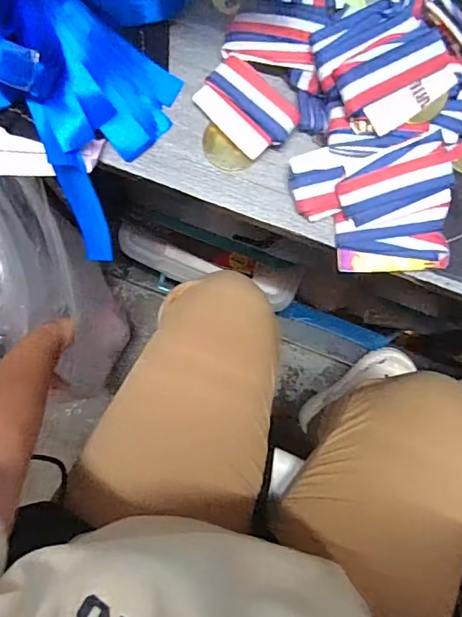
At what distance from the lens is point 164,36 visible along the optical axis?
1.229ft

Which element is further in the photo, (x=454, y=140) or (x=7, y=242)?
(x=7, y=242)

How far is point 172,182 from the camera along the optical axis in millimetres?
364

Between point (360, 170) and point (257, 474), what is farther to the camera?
point (257, 474)

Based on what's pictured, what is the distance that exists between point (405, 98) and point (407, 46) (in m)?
0.033

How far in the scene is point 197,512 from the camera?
0.517m

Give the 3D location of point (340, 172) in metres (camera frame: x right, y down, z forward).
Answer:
(0.079, -0.099, 0.350)

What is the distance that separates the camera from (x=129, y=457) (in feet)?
1.660

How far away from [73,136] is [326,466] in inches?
16.10

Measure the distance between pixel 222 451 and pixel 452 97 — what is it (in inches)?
15.42

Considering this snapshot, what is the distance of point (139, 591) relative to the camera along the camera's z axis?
0.785 feet

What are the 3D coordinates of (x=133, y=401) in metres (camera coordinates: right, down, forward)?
(-0.106, 0.099, 0.523)

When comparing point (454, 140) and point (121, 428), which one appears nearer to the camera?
point (454, 140)

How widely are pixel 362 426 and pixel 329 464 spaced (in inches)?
2.11

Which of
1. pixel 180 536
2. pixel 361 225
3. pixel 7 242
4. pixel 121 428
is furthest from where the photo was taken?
pixel 7 242

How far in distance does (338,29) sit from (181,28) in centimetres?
12.8

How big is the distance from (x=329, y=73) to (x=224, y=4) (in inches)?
4.89

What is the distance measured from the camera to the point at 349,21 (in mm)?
337

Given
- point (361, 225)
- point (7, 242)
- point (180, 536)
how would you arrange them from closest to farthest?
point (180, 536)
point (361, 225)
point (7, 242)

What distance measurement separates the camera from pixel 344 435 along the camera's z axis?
547 mm

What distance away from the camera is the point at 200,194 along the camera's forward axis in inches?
14.33

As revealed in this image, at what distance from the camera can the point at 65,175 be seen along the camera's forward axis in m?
0.349

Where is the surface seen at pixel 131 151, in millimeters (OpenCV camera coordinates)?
(-76, -119, 355)
